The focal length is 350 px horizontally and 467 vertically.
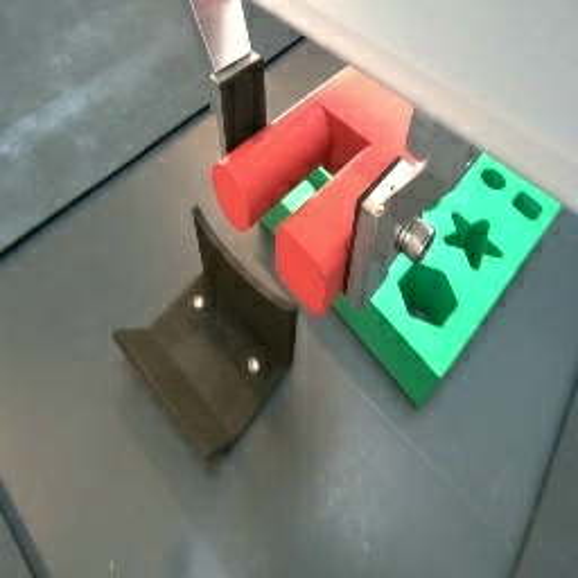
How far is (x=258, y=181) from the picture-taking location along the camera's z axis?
0.14 meters

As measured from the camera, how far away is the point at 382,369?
0.33m

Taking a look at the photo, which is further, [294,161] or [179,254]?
[179,254]

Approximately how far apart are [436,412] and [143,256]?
0.32 m

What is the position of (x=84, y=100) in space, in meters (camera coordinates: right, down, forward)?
(-0.234, -0.167, 0.412)

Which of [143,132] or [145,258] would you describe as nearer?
[145,258]

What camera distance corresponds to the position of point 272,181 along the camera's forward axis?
143 millimetres

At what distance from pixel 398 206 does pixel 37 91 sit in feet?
1.45

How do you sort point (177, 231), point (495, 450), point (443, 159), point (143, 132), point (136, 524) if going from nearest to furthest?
point (443, 159) → point (136, 524) → point (495, 450) → point (177, 231) → point (143, 132)

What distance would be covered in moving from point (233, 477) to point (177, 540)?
53 millimetres

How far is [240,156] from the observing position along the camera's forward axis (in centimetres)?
14.0

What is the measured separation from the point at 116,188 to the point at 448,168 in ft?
1.37

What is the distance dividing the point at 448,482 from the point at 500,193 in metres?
0.23

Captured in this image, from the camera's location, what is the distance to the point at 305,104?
0.518 ft

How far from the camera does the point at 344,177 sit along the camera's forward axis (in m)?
0.14

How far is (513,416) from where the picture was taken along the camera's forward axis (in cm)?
31.7

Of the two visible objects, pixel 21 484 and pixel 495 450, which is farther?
pixel 495 450

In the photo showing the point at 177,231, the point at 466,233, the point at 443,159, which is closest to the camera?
the point at 443,159

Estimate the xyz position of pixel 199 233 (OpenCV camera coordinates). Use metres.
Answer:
(-0.076, -0.038, 0.326)

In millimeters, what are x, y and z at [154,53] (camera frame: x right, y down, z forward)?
(-167, -231, 457)

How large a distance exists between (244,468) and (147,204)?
258 mm

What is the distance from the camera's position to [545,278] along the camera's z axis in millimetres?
387

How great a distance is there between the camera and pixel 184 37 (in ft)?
1.57
